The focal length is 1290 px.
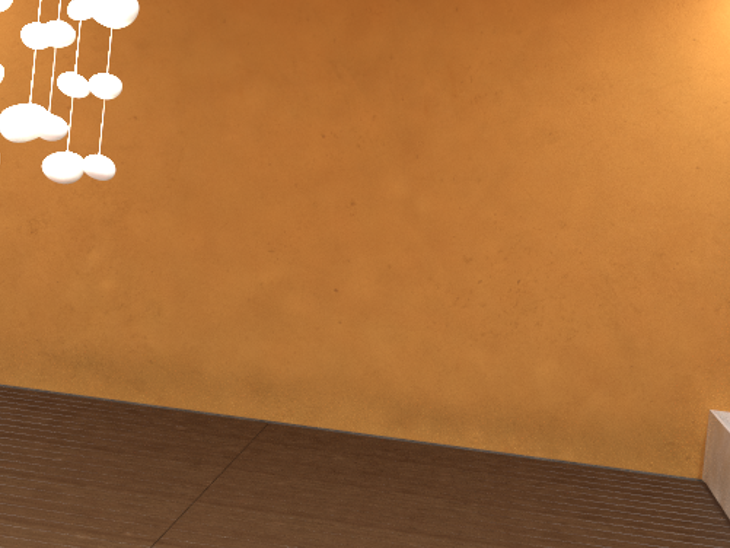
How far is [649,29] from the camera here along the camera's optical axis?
742cm

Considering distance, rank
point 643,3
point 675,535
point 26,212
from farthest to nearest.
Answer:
point 26,212, point 643,3, point 675,535

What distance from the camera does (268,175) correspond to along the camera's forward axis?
25.3 feet

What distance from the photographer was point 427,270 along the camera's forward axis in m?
7.66

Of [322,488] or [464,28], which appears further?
[464,28]

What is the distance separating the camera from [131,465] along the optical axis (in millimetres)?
6352

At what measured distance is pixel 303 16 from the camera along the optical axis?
762 centimetres

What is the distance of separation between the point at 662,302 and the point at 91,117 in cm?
357

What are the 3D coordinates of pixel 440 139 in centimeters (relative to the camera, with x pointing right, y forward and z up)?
(44, 759, 79)

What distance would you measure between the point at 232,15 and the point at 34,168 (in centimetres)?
155

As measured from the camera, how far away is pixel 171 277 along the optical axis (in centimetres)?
782

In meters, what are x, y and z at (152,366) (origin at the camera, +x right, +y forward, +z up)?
(-1.30, 7.87, -0.56)

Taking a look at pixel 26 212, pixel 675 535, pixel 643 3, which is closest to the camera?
pixel 675 535

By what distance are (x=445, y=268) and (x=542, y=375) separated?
0.83 meters

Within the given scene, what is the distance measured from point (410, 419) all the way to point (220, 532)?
2.46 metres

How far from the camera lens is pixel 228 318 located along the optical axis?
25.6 ft

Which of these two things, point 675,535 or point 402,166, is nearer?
point 675,535

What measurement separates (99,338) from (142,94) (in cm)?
152

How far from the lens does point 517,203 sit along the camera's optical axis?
24.8 ft

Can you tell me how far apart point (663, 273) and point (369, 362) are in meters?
1.78

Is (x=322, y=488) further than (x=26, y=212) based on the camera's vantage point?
No

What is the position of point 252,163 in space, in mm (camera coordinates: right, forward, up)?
(-675, 7719, 661)

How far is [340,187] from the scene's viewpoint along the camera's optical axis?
7.67m
